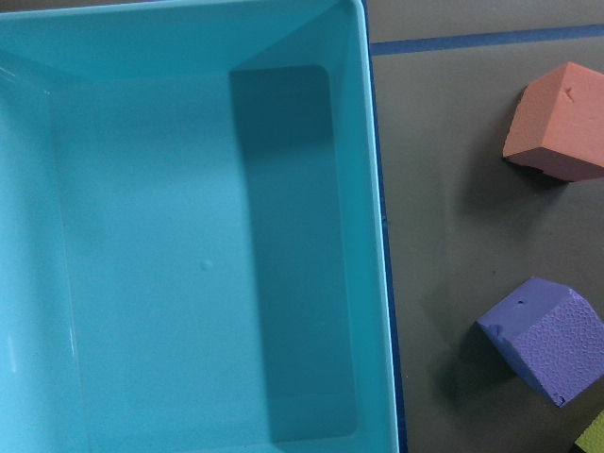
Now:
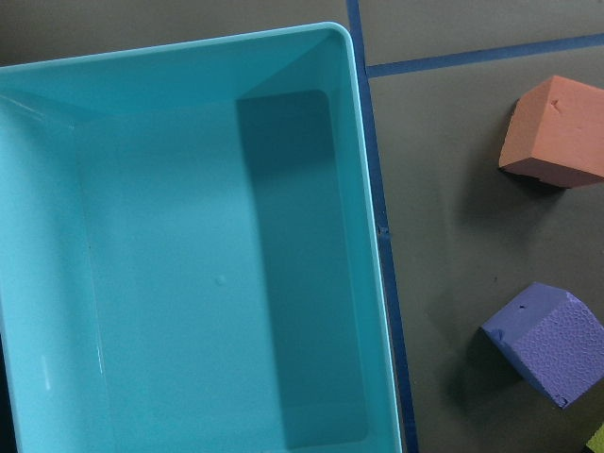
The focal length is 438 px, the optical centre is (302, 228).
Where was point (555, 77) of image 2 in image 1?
[569, 64]
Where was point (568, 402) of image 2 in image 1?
[565, 401]
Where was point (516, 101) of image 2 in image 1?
[524, 88]
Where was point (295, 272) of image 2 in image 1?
[287, 259]
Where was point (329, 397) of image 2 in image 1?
[318, 391]
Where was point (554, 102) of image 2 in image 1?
[567, 90]
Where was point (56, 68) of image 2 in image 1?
[31, 22]
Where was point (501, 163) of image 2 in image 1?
[505, 153]
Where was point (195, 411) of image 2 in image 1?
[175, 403]
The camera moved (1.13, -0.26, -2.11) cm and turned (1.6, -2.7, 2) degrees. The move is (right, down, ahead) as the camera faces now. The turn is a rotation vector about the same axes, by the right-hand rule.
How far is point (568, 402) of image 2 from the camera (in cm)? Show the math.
Match in image 1: (565, 401)
Lens distortion: small
Without the rotation = (565, 401) rotated by (-1.6, 2.7, -2) degrees = (604, 411)
Disparity in x = 604 - 568 = 36 px
Pixels from centre = 604 - 302 = 302 px
Depth = (focal length * move right - pixels from centre * move ahead) / disparity = (438 * 1.13 - 302 * (-2.11)) / 36 = (494.94 - (-637.22)) / 36 = 1132.16 / 36 = 31.4 cm
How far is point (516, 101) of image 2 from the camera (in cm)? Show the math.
Match in image 1: (524, 88)
Lens distortion: small
Without the rotation = (524, 88) rotated by (-1.6, 2.7, -2) degrees = (544, 90)
Disparity in x = 544 - 516 = 28 px
Pixels from centre = 544 - 302 = 242 px
Depth = (focal length * move right - pixels from centre * move ahead) / disparity = (438 * 1.13 - 242 * (-2.11)) / 28 = (494.94 - (-510.62)) / 28 = 1005.56 / 28 = 35.9 cm
